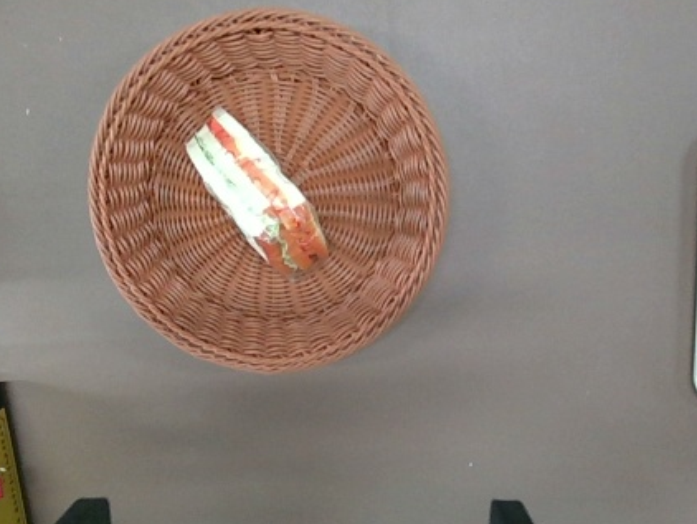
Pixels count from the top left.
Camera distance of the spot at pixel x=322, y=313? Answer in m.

0.580 m.

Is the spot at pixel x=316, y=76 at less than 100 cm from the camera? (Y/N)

Y.

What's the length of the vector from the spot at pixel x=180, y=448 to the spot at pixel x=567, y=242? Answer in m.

0.419 m.

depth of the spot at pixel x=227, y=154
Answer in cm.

51.0 cm.

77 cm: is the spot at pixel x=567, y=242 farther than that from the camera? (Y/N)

N.

